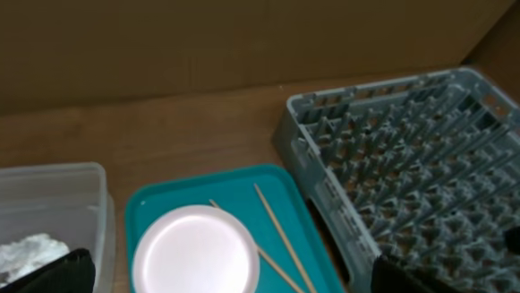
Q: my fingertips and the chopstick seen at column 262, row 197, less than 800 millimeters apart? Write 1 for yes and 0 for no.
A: 1
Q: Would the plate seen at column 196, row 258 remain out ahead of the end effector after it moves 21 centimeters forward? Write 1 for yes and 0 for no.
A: 1
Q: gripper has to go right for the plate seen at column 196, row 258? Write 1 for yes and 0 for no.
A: 0
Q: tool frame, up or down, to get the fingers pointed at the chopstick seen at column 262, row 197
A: down
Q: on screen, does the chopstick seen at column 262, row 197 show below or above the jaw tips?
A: above
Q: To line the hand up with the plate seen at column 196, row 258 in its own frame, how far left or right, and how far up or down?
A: 59 millimeters left, then 263 millimeters down
